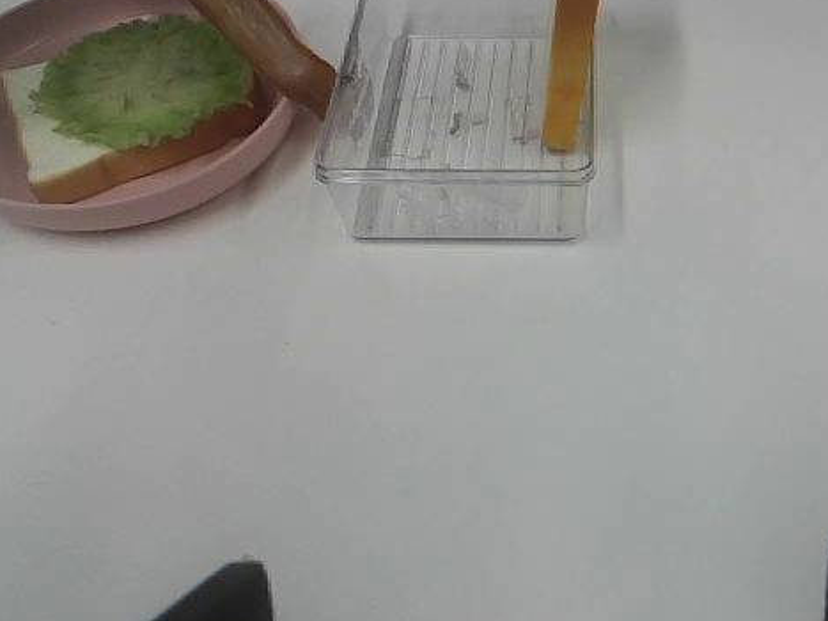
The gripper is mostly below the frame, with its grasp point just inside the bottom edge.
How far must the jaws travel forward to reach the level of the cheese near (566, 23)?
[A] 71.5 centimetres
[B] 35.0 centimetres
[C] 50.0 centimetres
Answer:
B
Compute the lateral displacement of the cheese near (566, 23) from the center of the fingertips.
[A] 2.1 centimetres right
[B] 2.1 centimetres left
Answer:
A
